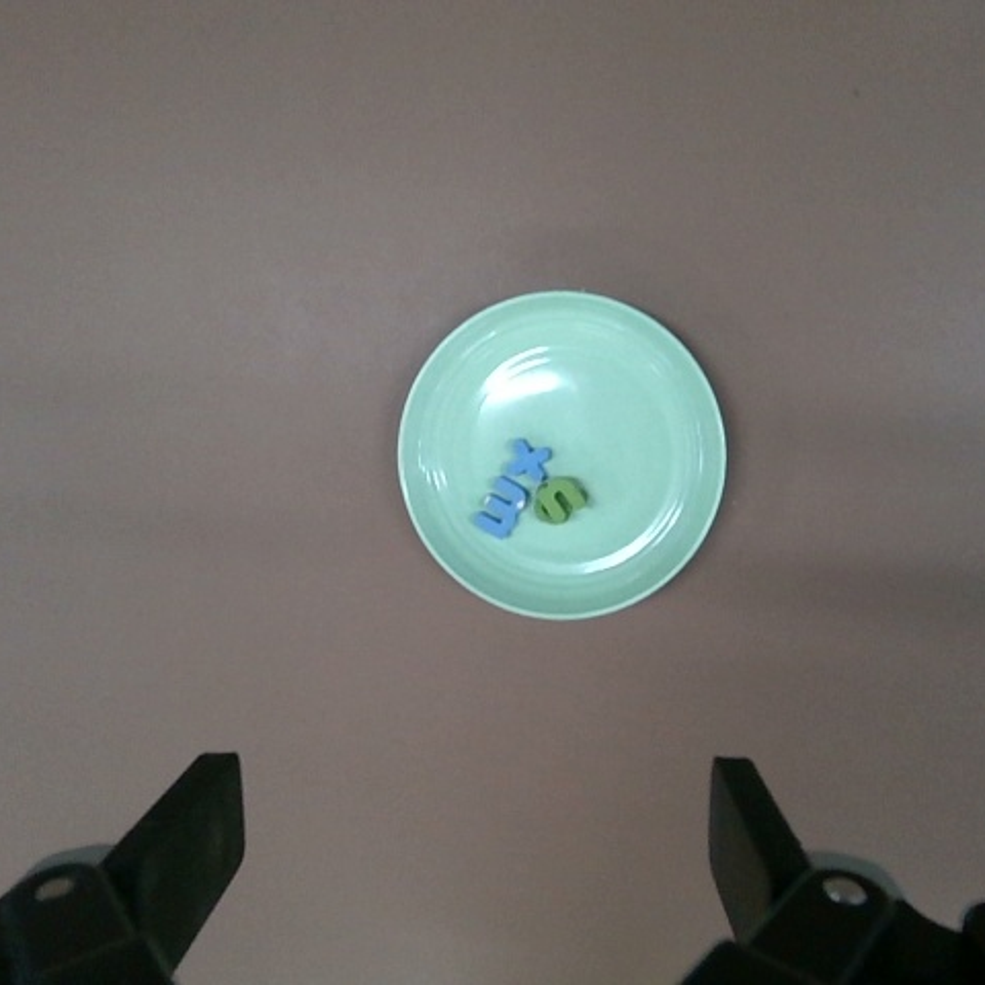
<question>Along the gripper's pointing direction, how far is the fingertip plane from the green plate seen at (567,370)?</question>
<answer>13.3 in.</answer>
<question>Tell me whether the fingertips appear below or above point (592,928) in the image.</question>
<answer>Above.</answer>
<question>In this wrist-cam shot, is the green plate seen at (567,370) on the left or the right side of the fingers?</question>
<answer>Right.</answer>
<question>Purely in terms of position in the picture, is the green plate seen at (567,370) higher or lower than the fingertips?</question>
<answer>Higher.</answer>
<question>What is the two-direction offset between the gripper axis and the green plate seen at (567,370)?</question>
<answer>1.4 in to the right, then 4.5 in up.</answer>
